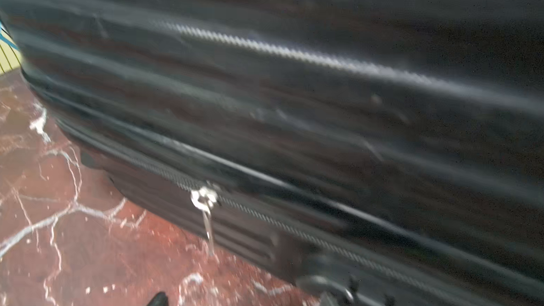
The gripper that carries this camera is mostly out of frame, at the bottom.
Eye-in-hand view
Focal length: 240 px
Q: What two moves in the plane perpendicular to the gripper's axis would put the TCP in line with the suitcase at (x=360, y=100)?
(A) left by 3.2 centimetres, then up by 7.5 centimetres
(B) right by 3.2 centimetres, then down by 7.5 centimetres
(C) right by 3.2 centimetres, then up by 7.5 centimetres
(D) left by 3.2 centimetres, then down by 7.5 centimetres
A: C
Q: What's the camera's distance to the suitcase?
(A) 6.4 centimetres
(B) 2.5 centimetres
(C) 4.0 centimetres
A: A
